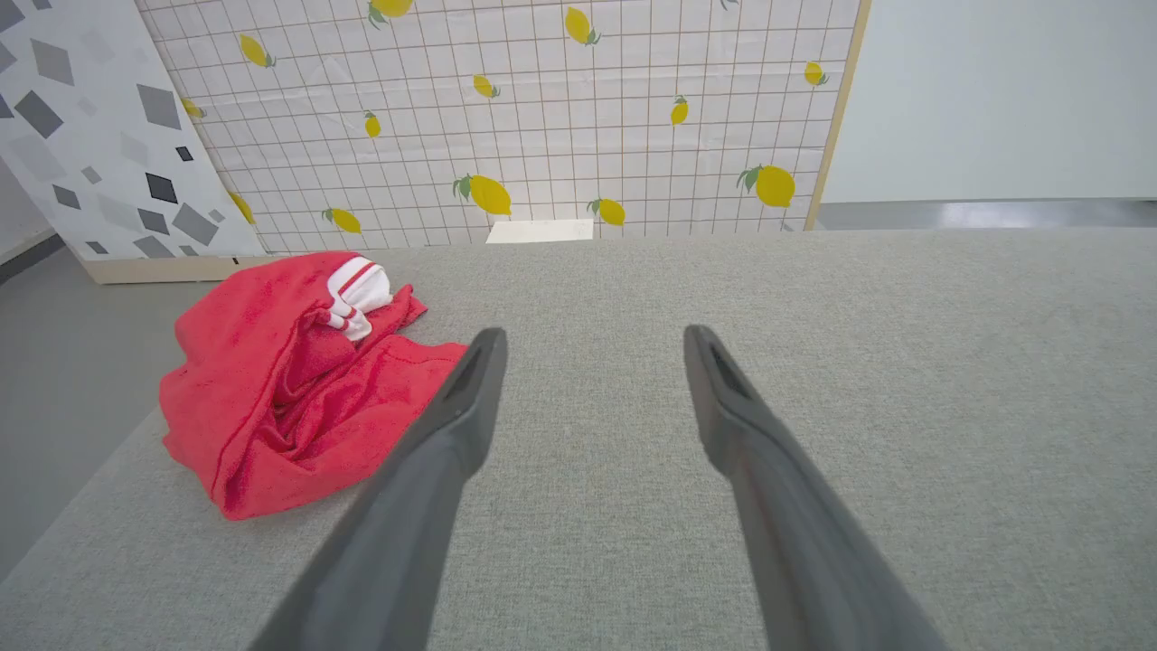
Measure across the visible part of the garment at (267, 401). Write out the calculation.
Physical size ≈ 15.6 cm
Opposite edges: (192, 469), (389, 293)
Apparent size = sqrt((389 - 192)^2 + (469 - 293)^2) = 264 px
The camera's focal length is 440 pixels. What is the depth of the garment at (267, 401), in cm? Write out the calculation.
Distance = focal length * physical size / apparent size = 440 * 15.6 / 264 = 26.0 cm
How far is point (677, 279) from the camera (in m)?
0.364
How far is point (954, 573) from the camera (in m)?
0.179
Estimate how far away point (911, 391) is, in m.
0.252
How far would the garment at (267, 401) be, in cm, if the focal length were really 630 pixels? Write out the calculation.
Distance = focal length * physical size / apparent size = 630 * 15.6 / 264 = 37.2 cm
